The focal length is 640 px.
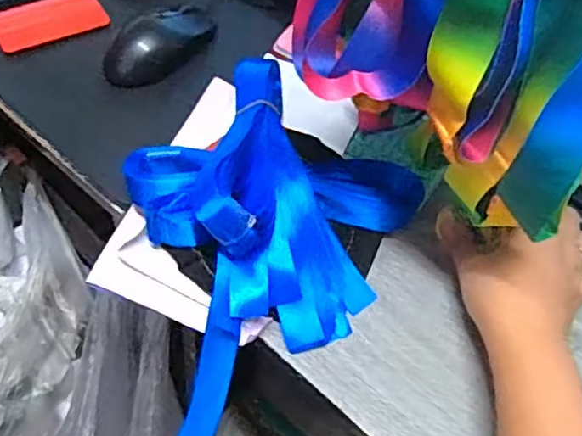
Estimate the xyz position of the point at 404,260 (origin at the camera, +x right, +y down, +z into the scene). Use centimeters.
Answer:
(8.4, 3.2, 47.5)

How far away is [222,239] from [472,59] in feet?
0.611

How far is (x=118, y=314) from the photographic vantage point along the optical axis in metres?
0.644

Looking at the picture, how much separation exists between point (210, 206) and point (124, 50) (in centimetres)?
21.9

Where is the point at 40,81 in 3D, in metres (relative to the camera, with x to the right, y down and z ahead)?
(-0.220, -0.120, 0.550)

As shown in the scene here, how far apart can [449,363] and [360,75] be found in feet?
0.669

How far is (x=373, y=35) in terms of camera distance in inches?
14.23

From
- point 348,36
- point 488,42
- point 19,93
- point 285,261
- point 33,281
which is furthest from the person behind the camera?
point 33,281

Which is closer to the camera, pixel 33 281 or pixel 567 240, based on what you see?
pixel 567 240

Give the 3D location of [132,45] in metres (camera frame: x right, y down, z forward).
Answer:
(-0.137, -0.149, 0.543)

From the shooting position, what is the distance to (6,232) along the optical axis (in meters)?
0.686

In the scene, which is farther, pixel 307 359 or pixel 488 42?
pixel 307 359

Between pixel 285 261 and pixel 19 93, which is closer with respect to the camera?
pixel 285 261

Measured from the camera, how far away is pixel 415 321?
1.475 feet

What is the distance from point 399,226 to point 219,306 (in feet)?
0.500

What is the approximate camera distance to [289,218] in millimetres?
433

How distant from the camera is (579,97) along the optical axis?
29.0 centimetres

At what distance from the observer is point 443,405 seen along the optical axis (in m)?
0.417

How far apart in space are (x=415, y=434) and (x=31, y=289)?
404mm

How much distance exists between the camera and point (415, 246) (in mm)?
481

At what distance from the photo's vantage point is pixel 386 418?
0.410 metres

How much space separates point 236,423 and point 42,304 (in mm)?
273

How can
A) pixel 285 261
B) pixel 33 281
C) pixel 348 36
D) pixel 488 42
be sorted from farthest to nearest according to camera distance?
pixel 33 281 → pixel 285 261 → pixel 348 36 → pixel 488 42
